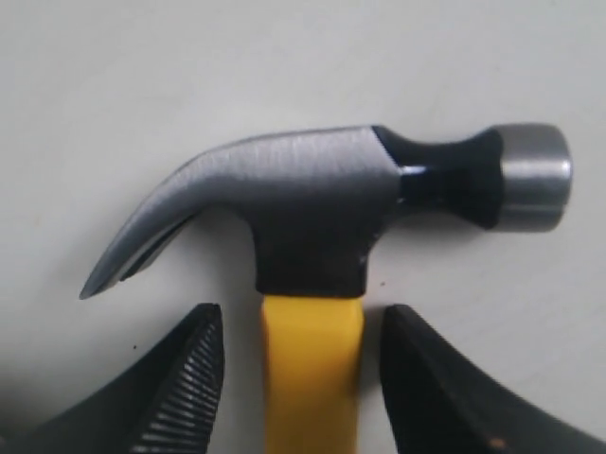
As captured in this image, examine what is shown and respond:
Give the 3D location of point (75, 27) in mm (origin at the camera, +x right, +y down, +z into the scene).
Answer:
(-62, -49, 128)

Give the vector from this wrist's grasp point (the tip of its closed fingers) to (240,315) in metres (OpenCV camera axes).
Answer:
(-0.017, -0.001, 0.015)

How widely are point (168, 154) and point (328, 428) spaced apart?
8.3cm

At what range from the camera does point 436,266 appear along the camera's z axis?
12.2cm

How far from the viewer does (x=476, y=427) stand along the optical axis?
0.07 metres

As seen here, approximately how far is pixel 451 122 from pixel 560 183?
0.103 feet

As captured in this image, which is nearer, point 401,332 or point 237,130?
point 401,332

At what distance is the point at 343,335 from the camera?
4.23 inches

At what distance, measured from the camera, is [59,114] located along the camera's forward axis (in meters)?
0.13

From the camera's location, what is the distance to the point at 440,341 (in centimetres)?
9.6

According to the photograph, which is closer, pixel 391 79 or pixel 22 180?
pixel 391 79

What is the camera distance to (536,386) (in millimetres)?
123

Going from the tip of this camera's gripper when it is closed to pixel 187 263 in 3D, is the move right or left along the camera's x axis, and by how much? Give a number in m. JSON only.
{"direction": "left", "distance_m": 0.033}

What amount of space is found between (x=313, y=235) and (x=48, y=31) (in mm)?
95

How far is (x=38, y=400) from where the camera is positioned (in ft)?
0.51

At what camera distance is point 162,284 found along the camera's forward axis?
0.452 ft

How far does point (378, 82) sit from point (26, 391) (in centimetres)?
14.8

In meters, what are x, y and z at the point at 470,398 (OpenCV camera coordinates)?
(0.027, 0.031, 0.076)

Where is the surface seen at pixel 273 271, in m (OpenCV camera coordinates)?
(-0.006, 0.014, 0.106)

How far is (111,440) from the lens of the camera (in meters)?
0.06

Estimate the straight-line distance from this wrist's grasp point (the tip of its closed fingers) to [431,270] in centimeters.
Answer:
3.8

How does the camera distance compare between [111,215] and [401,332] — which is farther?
[111,215]

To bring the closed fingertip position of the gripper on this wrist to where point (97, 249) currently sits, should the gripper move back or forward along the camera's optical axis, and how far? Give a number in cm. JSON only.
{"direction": "forward", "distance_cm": 1.9}

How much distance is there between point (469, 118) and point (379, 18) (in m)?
0.03

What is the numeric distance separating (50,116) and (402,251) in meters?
0.11
